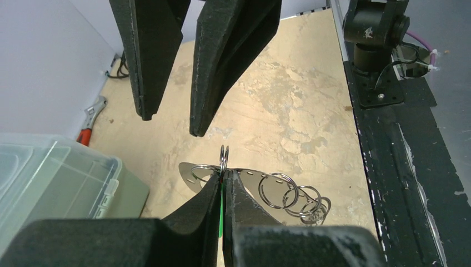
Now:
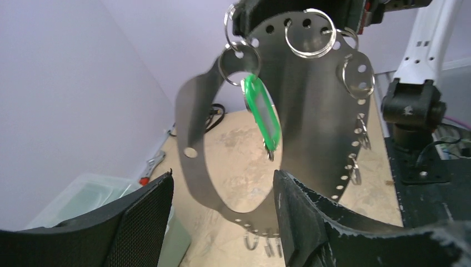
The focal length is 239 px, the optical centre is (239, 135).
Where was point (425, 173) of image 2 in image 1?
[382, 96]
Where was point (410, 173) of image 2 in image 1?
[368, 96]
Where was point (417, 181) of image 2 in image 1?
[375, 104]
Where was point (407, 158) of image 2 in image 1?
[366, 82]
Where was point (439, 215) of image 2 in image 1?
[393, 135]
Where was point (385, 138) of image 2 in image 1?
[344, 62]
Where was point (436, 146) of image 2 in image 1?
[394, 67]
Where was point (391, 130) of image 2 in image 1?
[351, 52]
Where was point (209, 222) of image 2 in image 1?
[167, 169]
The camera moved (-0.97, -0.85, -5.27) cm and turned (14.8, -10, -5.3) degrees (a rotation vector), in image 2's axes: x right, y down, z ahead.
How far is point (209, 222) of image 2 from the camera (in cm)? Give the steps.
Same point in image 1: (167, 169)
Lens distortion: small
With the camera's turn undone = (167, 169) rotated by (-14.8, 10, 5.3) degrees = (202, 228)
Shift in x = 202 - 209 = -7 px, too small to triangulate
Depth by eye ≈ 54.2 cm
